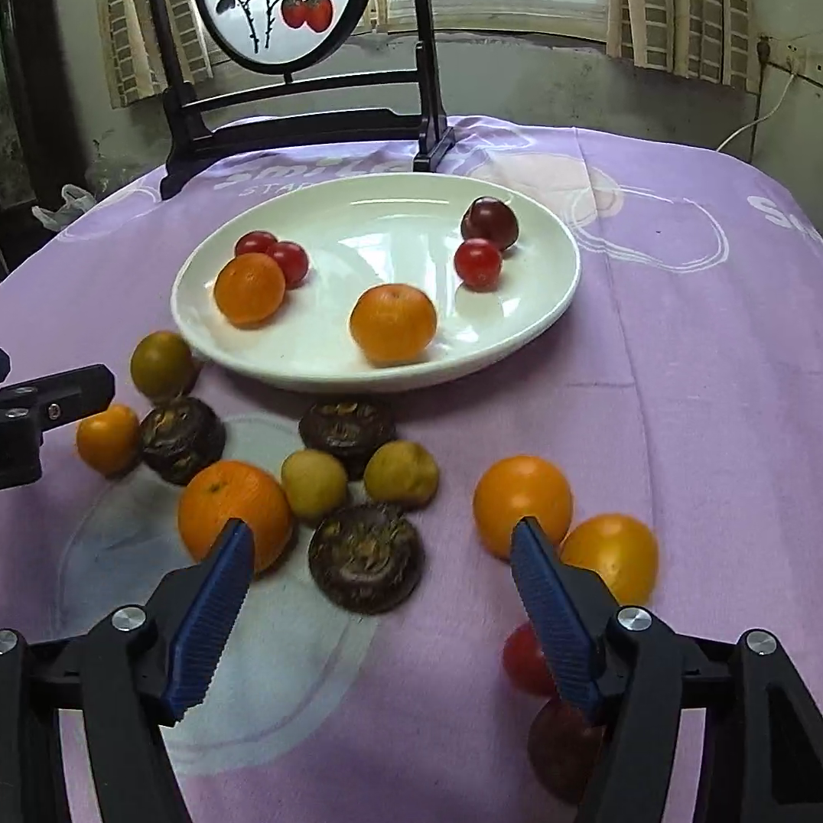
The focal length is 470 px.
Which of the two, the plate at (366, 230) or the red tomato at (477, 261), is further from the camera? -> The plate
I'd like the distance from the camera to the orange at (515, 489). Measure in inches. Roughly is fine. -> About 6 inches
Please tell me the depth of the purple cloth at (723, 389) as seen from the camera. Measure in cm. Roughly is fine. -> About 21 centimetres
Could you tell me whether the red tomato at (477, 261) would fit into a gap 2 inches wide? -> Yes
